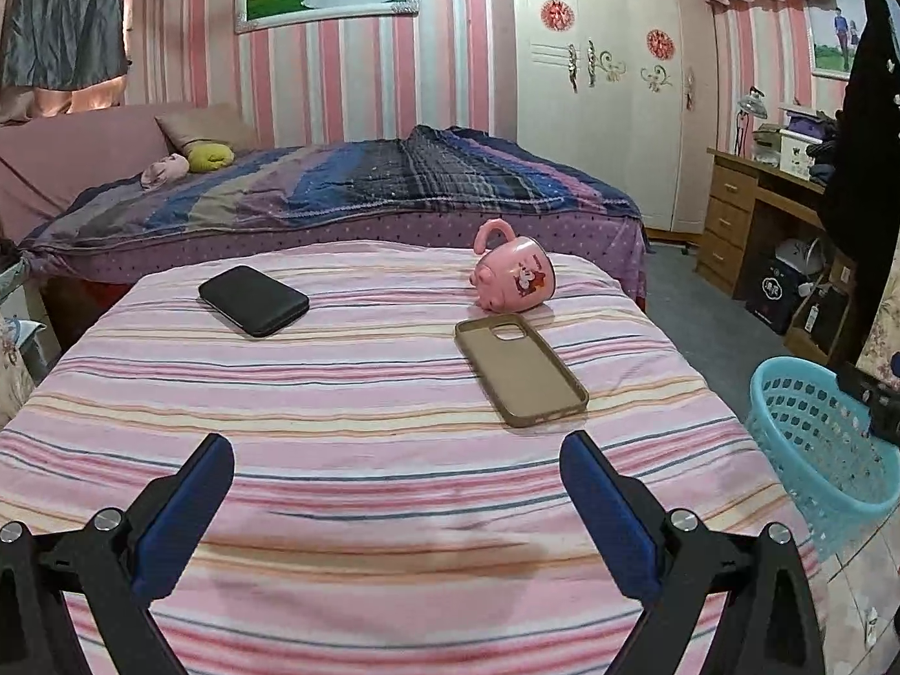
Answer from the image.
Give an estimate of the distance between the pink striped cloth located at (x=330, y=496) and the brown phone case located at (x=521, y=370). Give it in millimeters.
196 millimeters
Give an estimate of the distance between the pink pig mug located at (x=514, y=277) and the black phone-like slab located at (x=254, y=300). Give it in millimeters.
295 millimeters
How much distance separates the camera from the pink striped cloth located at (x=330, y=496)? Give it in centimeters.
23.7 centimeters
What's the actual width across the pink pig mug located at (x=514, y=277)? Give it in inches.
3.3 inches
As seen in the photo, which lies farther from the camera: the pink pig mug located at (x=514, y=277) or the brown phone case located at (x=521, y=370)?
The pink pig mug
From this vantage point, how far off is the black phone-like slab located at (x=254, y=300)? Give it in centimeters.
45.1 centimeters
